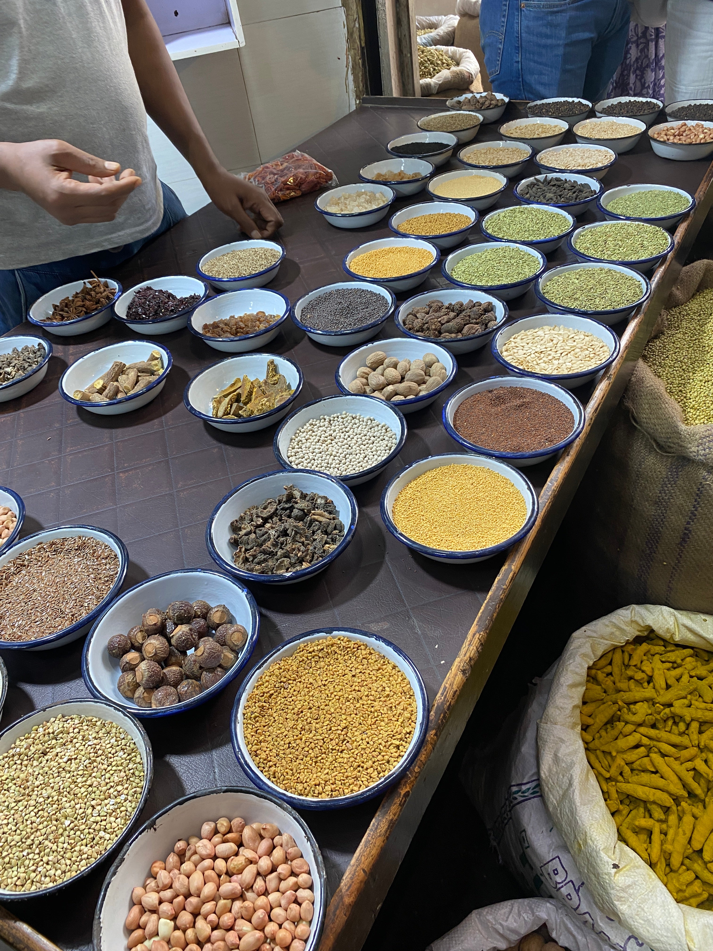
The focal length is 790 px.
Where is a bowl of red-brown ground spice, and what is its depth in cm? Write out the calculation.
Position in the image: (514, 419)
Edges: (443, 416), (584, 422)
Span in pixels = √((584 − 443)² + (422 − 416)²) = 141 px
Physical span ≈ 14.6 cm
Distance = focal length × physical span / span in pixels = 790 × 14.6 / 141 = 81.8 cm
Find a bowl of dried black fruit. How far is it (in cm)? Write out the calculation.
Position in the image: (276, 513)
Edges: (207, 547), (355, 505)
Span in pixels = √((355 − 207)² + (547 − 505)²) = 154 px
Physical span ≈ 14.2 cm
Distance = focal length × physical span / span in pixels = 790 × 14.2 / 154 = 72.8 cm
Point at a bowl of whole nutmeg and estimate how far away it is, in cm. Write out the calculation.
Position in the image: (171, 643)
Edges: (87, 685), (253, 601)
Span in pixels = √((253 − 87)² + (685 − 601)²) = 186 px
Physical span ≈ 15.2 cm
Distance = focal length × physical span / span in pixels = 790 × 15.2 / 186 = 64.6 cm
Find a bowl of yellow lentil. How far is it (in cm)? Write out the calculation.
Position in the image: (333, 713)
Edges: (238, 759), (420, 679)
Span in pixels = √((420 − 238)² + (759 − 679)²) = 199 px
Physical span ≈ 15.2 cm
Distance = focal length × physical span / span in pixels = 790 × 15.2 / 199 = 60.3 cm
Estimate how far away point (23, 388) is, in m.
0.98
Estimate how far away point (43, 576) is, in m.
0.72
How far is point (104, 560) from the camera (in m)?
0.72
